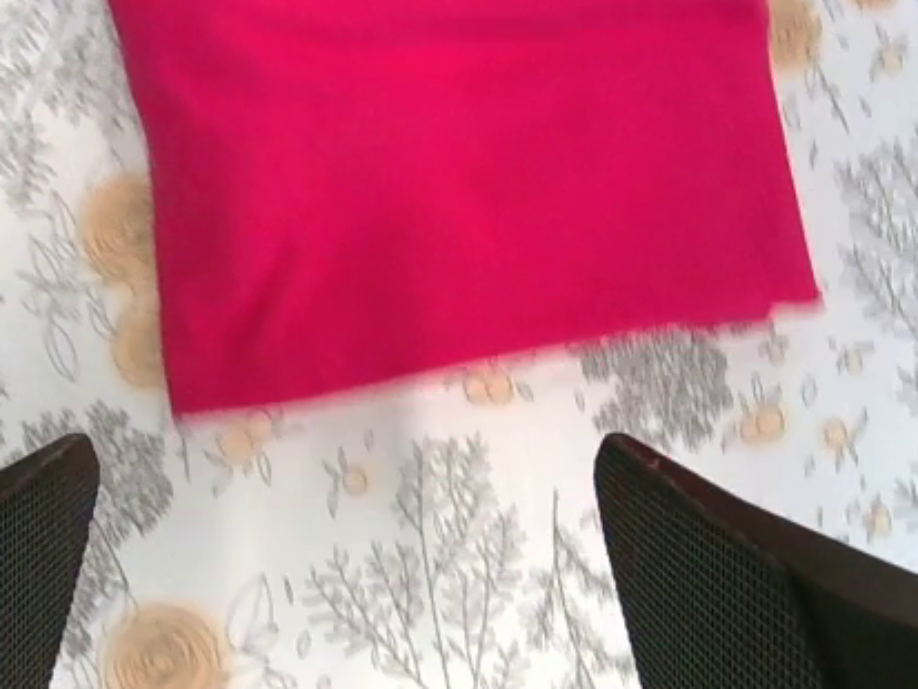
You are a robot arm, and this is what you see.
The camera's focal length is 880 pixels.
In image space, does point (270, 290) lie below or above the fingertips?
Above.
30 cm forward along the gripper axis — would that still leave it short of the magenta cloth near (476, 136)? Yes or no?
No.
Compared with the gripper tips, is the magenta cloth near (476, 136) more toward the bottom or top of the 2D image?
Top.
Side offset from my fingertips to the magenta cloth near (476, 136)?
4.3 cm right.
